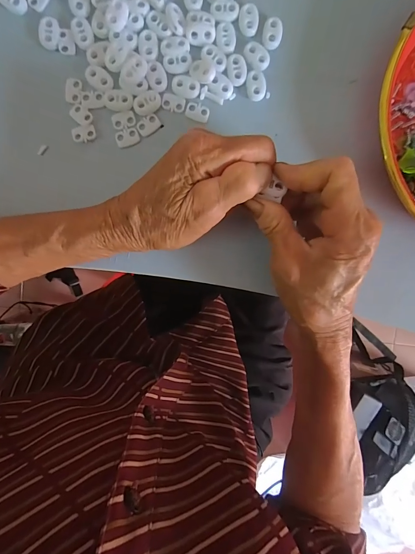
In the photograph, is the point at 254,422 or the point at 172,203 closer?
the point at 172,203

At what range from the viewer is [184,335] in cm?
37.8

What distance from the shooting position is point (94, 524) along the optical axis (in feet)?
0.514

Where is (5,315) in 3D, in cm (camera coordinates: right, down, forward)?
(-54.3, 10.3, 82.0)

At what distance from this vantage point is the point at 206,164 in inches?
7.07

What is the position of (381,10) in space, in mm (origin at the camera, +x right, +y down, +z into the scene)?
(137, -210, 240)

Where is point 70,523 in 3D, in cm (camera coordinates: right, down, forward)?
(-6.9, 12.4, 15.3)

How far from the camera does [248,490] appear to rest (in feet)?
0.740

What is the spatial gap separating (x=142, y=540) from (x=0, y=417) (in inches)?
5.06

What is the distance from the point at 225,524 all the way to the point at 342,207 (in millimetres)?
213

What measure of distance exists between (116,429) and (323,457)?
6.74 inches

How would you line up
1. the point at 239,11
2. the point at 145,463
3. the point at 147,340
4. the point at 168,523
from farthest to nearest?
the point at 147,340 > the point at 239,11 > the point at 145,463 > the point at 168,523

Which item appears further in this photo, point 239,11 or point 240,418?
point 240,418

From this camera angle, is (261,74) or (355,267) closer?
(355,267)

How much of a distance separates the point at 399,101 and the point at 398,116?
0.011 meters

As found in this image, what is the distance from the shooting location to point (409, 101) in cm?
23.9

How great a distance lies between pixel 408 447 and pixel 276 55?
2.520ft

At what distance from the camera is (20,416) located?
221 millimetres

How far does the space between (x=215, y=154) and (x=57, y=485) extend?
0.684 feet

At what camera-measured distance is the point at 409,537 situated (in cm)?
94.1

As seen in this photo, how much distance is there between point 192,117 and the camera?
242mm

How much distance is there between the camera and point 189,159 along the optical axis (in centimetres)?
17.8

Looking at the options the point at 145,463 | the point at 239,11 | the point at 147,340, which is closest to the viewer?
the point at 145,463
